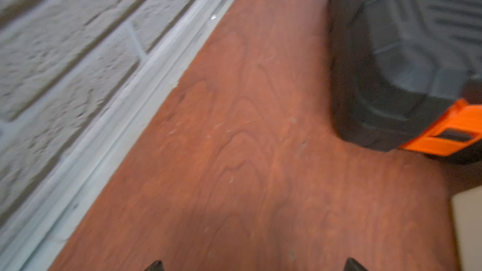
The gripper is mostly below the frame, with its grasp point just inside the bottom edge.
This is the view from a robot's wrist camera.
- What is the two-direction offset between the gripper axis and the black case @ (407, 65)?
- Just 9.2 cm to the right and 8.7 cm up.
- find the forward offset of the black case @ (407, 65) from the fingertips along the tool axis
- 6.1 cm.
